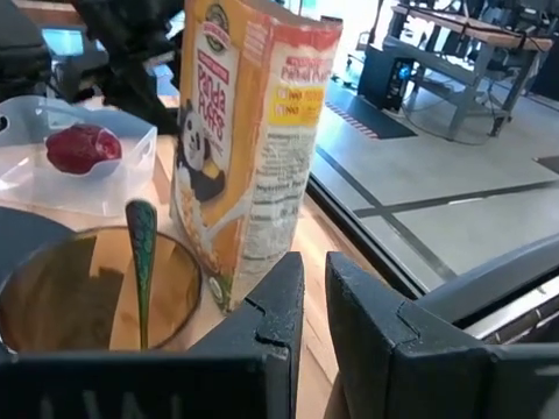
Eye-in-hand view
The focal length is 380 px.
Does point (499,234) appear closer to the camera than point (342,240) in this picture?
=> no
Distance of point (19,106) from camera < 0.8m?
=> yes
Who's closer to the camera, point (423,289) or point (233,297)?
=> Point (233,297) is closer.
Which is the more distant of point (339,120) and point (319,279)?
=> The farther one is point (339,120).
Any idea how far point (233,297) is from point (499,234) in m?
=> Close to 2.164m.
